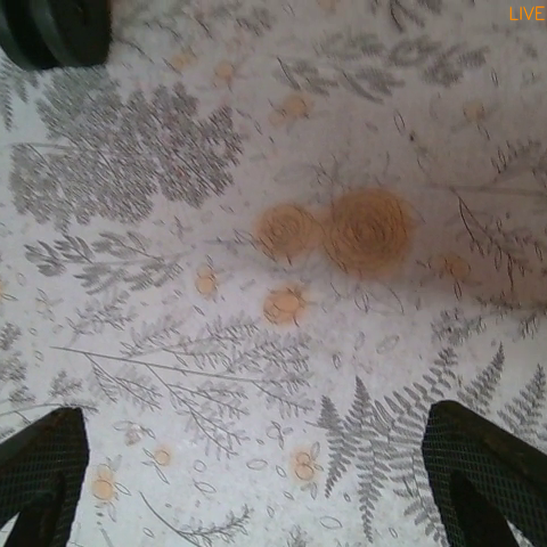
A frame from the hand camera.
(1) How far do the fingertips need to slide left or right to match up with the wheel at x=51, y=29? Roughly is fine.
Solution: left by 103 mm
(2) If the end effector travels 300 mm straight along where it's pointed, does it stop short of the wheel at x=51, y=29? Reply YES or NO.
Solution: NO
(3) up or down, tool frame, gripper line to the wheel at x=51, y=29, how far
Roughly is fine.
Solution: up by 84 mm
